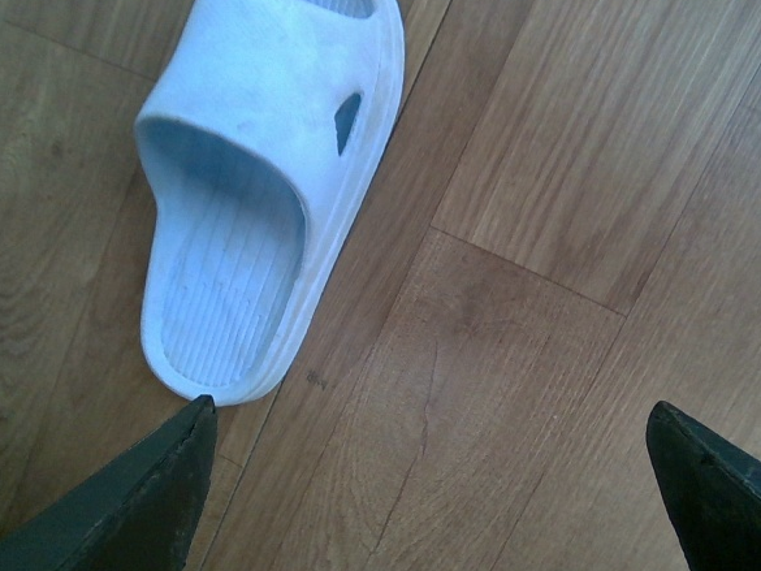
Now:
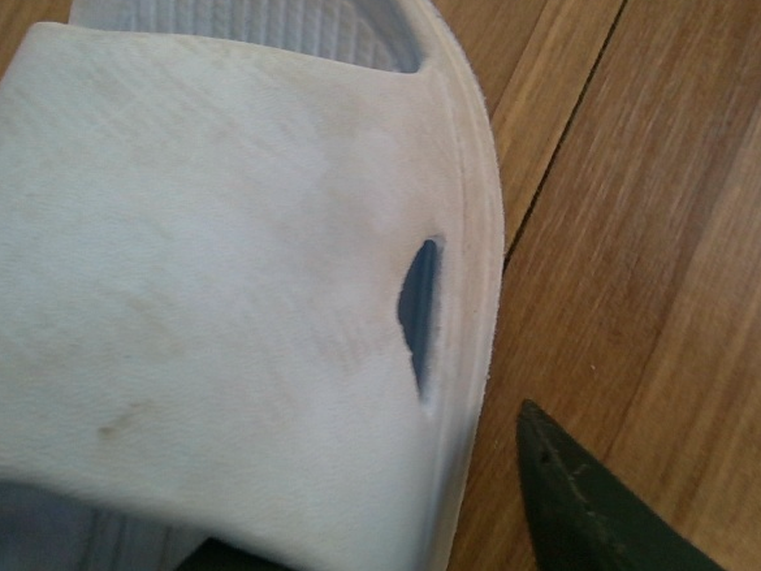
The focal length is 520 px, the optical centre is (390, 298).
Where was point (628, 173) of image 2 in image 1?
[482, 15]
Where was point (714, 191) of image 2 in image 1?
[522, 23]
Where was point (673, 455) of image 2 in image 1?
[493, 147]
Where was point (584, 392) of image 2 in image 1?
[456, 120]
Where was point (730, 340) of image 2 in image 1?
[522, 94]
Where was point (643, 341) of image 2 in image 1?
[483, 96]
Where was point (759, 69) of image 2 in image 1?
out of view
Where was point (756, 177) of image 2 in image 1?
[542, 15]
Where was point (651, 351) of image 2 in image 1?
[486, 101]
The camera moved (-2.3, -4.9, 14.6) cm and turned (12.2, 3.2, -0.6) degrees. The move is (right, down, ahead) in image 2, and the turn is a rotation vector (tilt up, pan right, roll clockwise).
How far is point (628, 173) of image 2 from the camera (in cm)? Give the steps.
Match in image 1: (482, 15)
Lens distortion: small
With the camera's turn undone = (482, 15) rotated by (-12.2, -3.2, 0.6) degrees = (448, 148)
Disparity in x = 448 - 628 = -180 px
Pixels from centre = 448 - 390 = 58 px
Depth = (focal length × move right - pixels from centre × move ahead) / disparity = (520 × (-2.3) - 58 × 14.6) / (-180) = (-1196 - 846.8) / (-180) = -2042.8 / (-180) = 11.3 cm
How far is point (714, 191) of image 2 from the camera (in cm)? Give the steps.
Match in image 1: (522, 23)
Lens distortion: small
With the camera's turn undone = (522, 23) rotated by (-12.2, -3.2, 0.6) degrees = (484, 156)
Disparity in x = 484 - 714 = -230 px
Pixels from centre = 484 - 390 = 94 px
Depth = (focal length × move right - pixels from centre × move ahead) / disparity = (520 × (-2.3) - 94 × 14.6) / (-230) = (-1196 - 1372.4) / (-230) = -2568.4 / (-230) = 11.2 cm
